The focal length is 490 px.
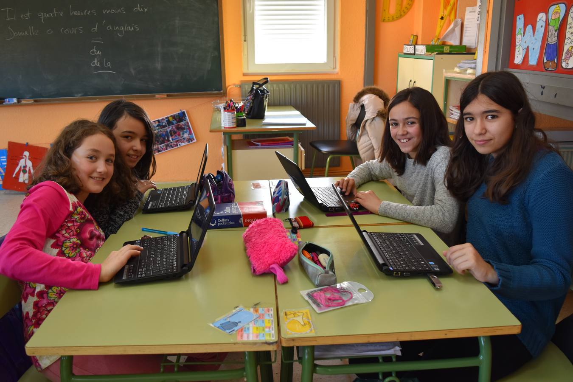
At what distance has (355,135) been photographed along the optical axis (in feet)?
13.6

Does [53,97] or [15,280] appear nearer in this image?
[15,280]

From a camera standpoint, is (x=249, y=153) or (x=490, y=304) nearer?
(x=490, y=304)

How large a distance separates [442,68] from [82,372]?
3172 millimetres

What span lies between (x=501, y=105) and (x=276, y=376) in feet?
4.49

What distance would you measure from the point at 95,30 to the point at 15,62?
75cm

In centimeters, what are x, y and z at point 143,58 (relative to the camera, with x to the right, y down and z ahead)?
(-128, -118, 433)

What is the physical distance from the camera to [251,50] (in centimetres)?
448

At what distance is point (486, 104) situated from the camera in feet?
4.81

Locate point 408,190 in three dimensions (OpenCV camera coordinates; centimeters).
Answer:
(52, 0, 208)

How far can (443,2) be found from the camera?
13.9 feet

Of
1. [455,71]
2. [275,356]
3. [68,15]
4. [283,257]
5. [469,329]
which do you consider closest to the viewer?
[469,329]

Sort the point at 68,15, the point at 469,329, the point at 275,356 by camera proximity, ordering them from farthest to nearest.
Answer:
the point at 68,15
the point at 275,356
the point at 469,329

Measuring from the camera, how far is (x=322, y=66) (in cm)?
460

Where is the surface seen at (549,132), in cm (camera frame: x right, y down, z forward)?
(144, -32, 266)

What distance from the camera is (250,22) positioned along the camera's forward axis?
439cm

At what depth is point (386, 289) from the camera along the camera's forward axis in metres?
1.23

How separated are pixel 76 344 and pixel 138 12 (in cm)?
379

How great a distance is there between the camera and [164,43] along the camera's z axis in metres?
4.32

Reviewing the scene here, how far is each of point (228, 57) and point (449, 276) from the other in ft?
11.9

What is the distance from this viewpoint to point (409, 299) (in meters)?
1.18

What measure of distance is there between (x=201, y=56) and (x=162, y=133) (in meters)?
0.82
